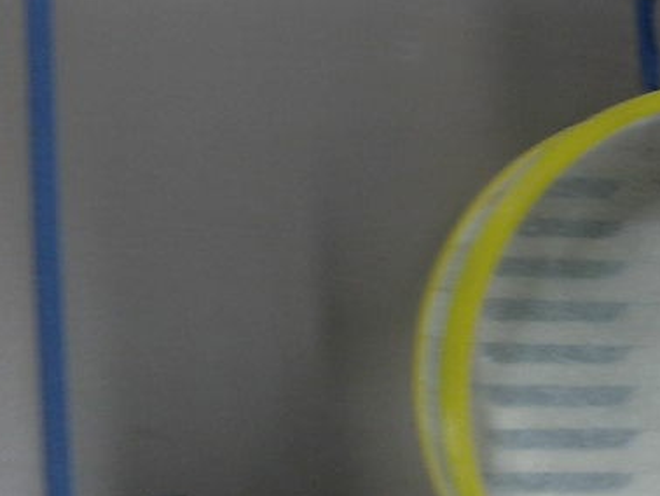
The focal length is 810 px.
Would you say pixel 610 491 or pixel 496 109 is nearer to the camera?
pixel 610 491

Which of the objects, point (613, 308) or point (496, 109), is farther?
point (496, 109)

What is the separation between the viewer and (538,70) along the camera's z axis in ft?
1.078

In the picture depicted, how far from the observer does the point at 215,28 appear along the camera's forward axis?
0.320 metres

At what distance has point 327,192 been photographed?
321mm

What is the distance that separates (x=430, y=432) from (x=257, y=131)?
0.435 ft

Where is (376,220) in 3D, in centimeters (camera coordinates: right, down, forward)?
(1.8, -1.1, 32.2)

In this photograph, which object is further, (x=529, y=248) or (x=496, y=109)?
(x=496, y=109)

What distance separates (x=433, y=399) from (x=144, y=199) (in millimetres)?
134

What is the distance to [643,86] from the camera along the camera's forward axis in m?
0.332

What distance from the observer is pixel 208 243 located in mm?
317

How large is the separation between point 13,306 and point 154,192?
0.067 metres

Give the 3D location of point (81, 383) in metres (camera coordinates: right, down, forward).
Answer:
(-0.094, 0.051, 0.312)

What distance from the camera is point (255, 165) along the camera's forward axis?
31.9 cm

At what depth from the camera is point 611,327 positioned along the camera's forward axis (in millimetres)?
306

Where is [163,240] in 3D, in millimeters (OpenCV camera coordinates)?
(-64, -3, 316)

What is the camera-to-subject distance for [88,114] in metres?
0.315

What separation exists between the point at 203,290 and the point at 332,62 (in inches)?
4.09

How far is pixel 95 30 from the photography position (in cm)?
31.7

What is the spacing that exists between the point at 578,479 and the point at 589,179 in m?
0.113

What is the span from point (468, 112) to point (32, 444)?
0.211m
